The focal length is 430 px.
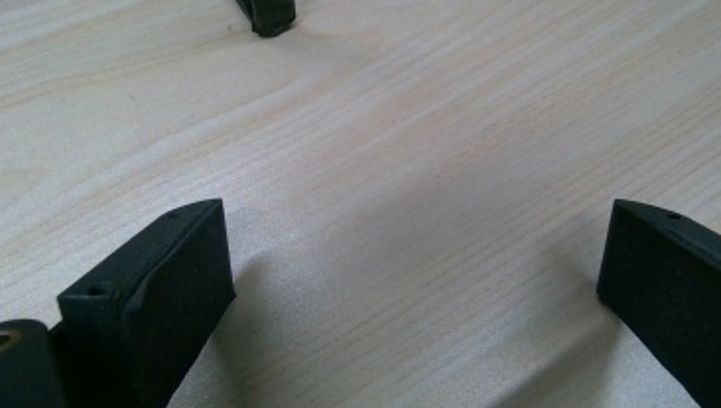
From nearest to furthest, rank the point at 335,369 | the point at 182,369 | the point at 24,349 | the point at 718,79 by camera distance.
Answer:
the point at 24,349
the point at 182,369
the point at 335,369
the point at 718,79

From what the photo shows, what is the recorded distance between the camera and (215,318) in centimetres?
9.6

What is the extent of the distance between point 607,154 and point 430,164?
5.4 centimetres

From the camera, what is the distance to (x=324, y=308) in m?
0.106

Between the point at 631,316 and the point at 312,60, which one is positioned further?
the point at 312,60

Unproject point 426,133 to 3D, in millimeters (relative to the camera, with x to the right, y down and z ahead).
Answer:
(20, -22, 129)

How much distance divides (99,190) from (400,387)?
9.8 centimetres

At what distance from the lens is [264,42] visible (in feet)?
0.486

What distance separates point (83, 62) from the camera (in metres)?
0.146

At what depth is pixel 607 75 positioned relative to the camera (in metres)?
0.139

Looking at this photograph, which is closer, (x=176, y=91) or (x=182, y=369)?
(x=182, y=369)

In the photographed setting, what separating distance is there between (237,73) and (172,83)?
0.068 ft

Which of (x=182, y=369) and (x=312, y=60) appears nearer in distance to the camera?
(x=182, y=369)

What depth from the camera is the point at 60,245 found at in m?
0.115

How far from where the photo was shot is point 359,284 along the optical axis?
0.108 metres

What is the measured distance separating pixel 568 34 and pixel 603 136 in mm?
45

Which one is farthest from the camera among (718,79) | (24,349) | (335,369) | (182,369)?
(718,79)

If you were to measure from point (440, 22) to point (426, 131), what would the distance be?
0.161 feet

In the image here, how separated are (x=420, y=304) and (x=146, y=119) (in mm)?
99

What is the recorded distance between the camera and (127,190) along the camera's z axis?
12.2 centimetres

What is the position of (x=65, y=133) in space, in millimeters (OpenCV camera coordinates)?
(-89, -21, 132)

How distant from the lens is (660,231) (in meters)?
0.069

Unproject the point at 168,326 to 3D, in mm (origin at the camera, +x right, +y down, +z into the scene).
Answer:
(-32, 20, 73)
